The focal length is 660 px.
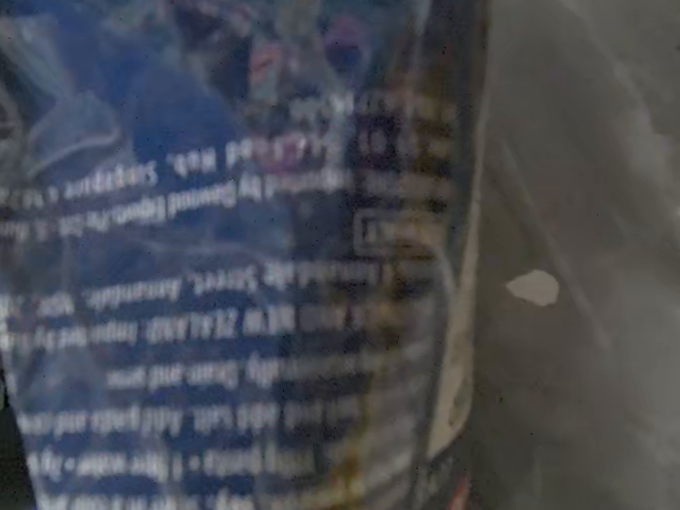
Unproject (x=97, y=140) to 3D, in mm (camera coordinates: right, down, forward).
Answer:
(-24, -11, 63)

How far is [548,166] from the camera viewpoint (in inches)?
6.79

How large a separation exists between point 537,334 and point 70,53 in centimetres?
14.5

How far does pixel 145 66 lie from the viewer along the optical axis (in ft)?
0.206

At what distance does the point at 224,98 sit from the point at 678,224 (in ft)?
0.407

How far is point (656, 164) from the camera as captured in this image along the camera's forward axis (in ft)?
0.514

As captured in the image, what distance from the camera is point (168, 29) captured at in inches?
2.49

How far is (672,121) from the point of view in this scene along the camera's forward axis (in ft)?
0.504

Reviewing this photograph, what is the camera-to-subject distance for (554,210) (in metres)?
0.173

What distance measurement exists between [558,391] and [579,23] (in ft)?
0.275

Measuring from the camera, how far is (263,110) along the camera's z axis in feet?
0.210

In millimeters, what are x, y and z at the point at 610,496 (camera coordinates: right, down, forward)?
(64, 55, 172)

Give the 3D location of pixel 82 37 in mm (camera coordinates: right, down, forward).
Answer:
(-26, -20, 62)

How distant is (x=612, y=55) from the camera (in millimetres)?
160

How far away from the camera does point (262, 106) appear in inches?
2.52
